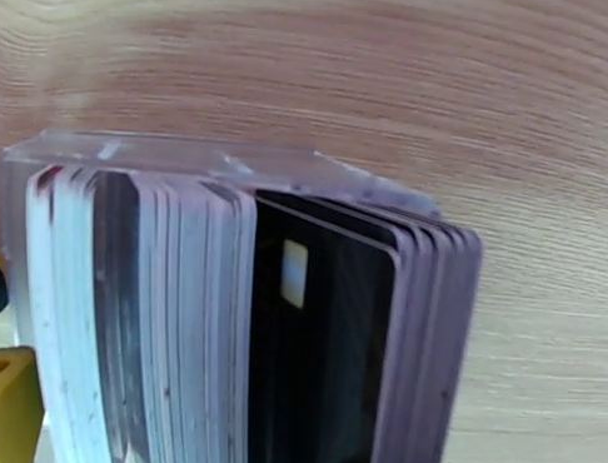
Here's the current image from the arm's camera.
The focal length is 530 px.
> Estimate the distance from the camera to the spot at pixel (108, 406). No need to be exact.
104 mm
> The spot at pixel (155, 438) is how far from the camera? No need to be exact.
94 mm
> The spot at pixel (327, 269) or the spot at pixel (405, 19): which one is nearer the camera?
the spot at pixel (327, 269)
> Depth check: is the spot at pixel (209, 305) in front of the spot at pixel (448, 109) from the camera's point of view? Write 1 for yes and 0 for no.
1
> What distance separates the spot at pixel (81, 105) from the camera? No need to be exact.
149 mm
